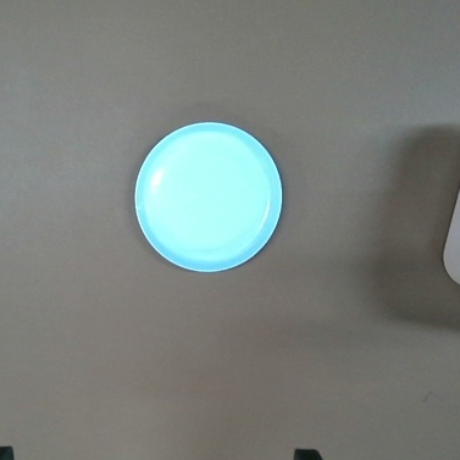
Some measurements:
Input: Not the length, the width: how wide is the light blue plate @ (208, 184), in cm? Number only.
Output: 18.5
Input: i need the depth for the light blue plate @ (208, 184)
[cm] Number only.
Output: 60.6
